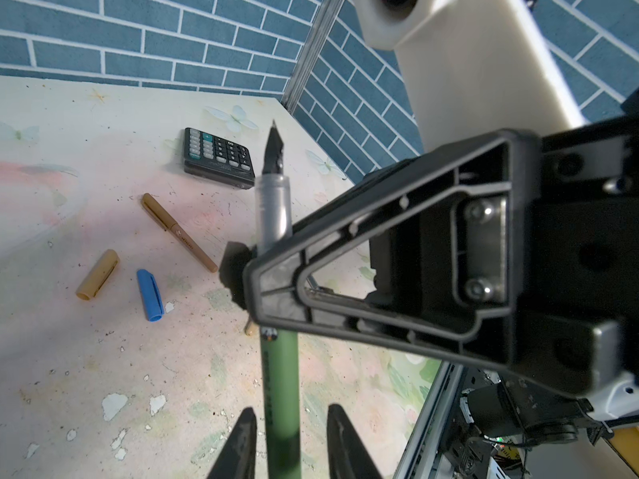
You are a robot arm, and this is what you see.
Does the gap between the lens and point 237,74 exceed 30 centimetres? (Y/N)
Y

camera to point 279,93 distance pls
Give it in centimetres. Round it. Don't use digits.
eighty centimetres

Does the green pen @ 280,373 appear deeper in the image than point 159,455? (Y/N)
N

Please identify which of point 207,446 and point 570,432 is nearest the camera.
point 207,446

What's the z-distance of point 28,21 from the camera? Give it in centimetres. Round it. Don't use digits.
thirty-five centimetres

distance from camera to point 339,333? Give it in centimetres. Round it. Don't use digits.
eight centimetres

